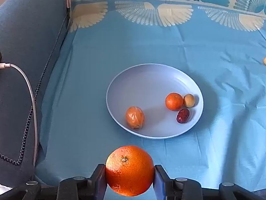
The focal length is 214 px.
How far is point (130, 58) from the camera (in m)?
0.53
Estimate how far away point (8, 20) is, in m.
0.39
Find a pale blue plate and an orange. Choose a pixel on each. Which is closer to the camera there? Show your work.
Pale blue plate: at (117, 86), depth ≈ 44.7 cm
Orange: at (129, 170), depth ≈ 13.4 cm
Depths: 13.4 < 44.7
Answer: orange
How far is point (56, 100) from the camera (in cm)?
42.9
